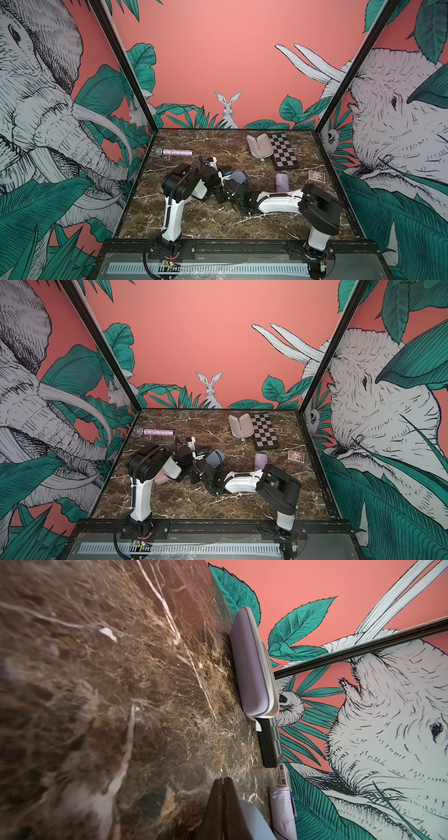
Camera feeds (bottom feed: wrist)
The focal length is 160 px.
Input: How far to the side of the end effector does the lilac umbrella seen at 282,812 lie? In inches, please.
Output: The arm's lateral step to align the jaws with the lilac umbrella seen at 282,812 is 4.6 in right.
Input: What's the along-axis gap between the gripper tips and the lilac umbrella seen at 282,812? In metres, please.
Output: Depth-wise, along the approach, the lilac umbrella seen at 282,812 lies in front of the fingers by 0.106 m.
